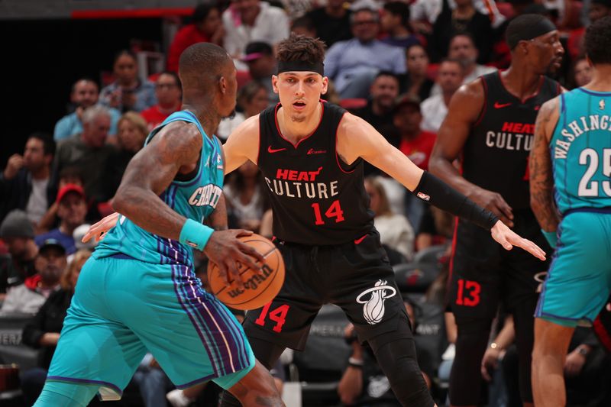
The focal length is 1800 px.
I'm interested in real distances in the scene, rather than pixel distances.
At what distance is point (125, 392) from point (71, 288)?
3.30 ft

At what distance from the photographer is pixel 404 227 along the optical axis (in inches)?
670

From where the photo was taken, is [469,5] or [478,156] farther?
[469,5]

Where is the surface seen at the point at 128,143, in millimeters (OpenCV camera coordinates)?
(-1856, -633, 18937)

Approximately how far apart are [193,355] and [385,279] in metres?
2.10

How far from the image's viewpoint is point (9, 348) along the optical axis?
1598 centimetres

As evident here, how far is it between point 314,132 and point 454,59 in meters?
9.86

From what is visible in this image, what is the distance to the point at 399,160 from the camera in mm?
9305

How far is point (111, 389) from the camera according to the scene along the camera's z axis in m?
8.39

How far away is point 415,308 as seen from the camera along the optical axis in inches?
590

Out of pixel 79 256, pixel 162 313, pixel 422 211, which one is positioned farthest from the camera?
pixel 422 211

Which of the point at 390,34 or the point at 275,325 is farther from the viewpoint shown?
the point at 390,34

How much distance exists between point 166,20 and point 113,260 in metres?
17.4

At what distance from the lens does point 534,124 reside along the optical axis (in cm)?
1142

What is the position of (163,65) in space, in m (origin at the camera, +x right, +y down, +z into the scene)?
(-1.97, -1.92, 25.06)

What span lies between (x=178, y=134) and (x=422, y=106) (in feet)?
40.1

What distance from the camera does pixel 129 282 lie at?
7.99 metres

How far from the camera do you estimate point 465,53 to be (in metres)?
19.9

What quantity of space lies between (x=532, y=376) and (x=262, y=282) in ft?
10.5

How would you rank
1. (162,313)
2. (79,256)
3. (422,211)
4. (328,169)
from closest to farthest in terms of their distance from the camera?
(162,313) → (328,169) → (79,256) → (422,211)

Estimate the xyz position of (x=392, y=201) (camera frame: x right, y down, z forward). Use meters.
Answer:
(0.87, -0.02, 18.05)

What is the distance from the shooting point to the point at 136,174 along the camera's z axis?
761 centimetres

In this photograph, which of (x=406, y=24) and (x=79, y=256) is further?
(x=406, y=24)
